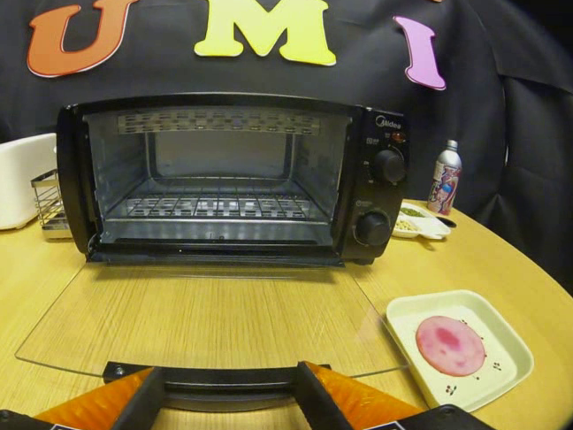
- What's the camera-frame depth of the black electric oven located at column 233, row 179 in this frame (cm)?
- 44.1 cm
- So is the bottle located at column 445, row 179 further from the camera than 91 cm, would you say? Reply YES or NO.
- NO
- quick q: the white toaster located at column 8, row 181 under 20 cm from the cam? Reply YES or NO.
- NO
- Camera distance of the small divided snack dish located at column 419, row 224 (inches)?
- 17.2 in
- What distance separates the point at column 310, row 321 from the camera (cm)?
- 22.2 cm
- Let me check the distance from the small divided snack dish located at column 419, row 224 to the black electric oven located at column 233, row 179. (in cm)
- 31.5 cm
